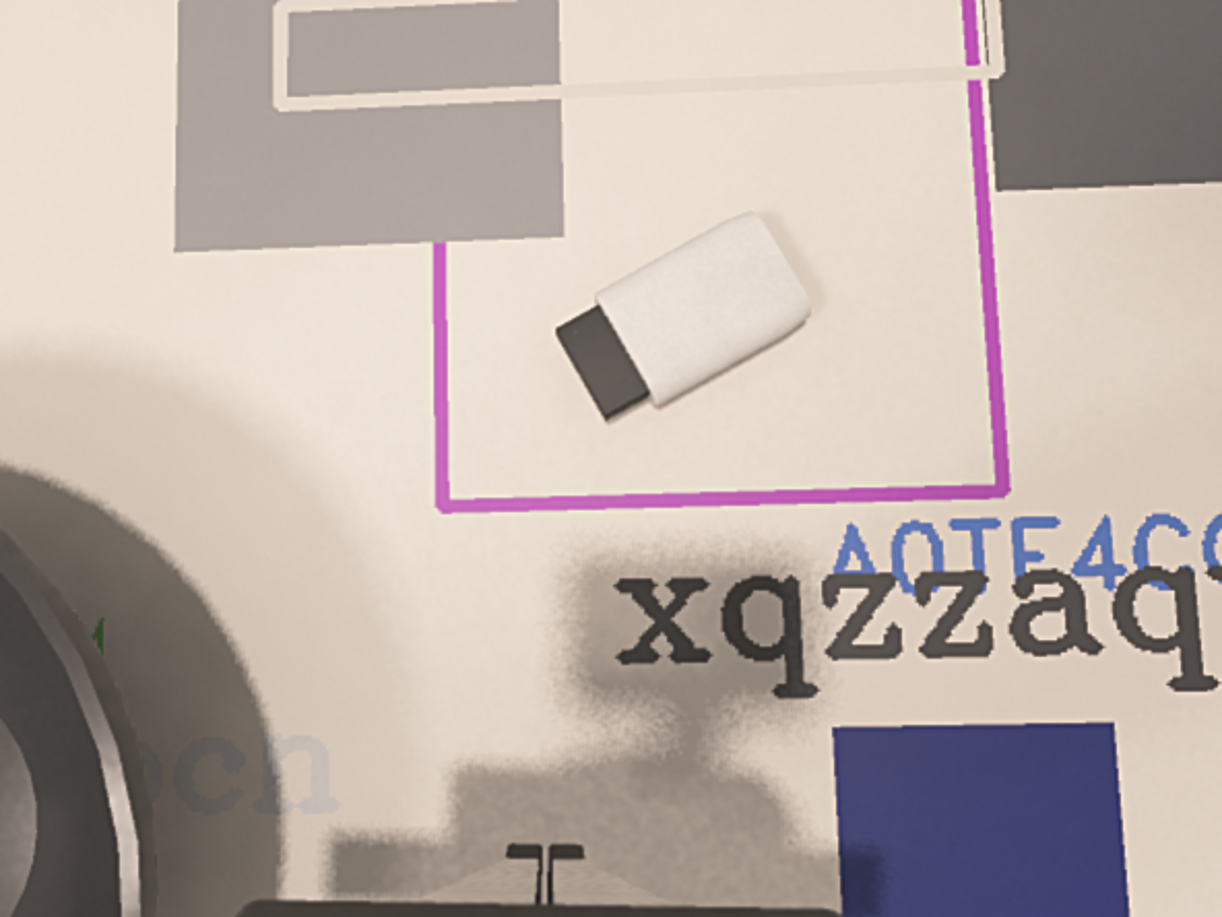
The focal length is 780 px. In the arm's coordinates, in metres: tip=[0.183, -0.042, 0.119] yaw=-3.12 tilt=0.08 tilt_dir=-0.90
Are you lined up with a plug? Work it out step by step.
Plug: at (684, 317)
Spot straight below the gripper: (554, 814)
Gap right in the image ≈ 0.027 m
Gap up in the image ≈ 0.110 m
Image right, in the arm's axes = (cos(yaw), sin(yaw)) = (cos(-3.12), sin(-3.12)) = (-1.000, -0.022)
Image up, in the arm's axes = (-sin(yaw), cos(yaw)) = (0.022, -1.000)
Move = gap right × image right + gap up × image up = 0.027 × (-1.000, -0.022) + 0.110 × (0.022, -1.000) = (-0.025, -0.111) m
Goal = tip + move = (0.183, -0.042) + (-0.025, -0.111) = (0.158, -0.153) m
Length of the move = √((-0.025)² + (-0.111)²) = 0.114 m
Lined up (within 0.02 m)? 0.114 ≥ 0.02, so no
